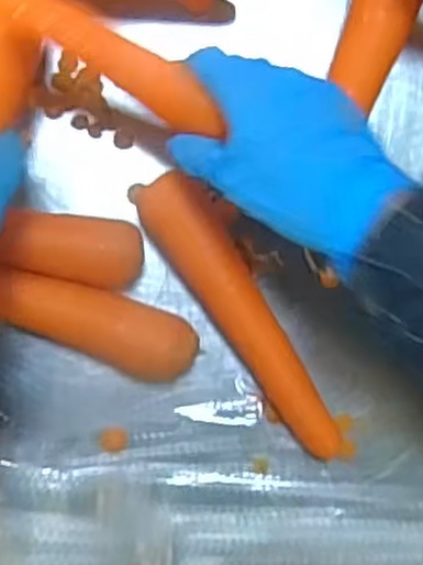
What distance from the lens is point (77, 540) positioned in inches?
17.89

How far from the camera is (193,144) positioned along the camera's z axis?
1.310 feet

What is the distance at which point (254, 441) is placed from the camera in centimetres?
49.1

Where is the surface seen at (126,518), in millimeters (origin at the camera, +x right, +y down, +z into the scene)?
(-47, 131, 467)

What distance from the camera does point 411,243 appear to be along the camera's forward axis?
322 millimetres

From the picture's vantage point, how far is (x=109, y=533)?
18.14 inches

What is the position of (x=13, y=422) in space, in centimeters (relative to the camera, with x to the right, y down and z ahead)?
(-11.6, 8.1, 48.2)

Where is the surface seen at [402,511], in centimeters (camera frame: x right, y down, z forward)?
(11.3, 13.4, 48.6)

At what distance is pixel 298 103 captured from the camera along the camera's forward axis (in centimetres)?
37.9

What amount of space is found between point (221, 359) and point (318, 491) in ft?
0.314

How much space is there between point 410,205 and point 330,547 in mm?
241

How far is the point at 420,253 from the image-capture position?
0.322m

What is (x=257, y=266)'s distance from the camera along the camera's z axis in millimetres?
487

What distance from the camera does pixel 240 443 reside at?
48.9 centimetres

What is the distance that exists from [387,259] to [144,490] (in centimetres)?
22.5

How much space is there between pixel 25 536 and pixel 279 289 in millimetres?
196

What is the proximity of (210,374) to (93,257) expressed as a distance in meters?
0.101
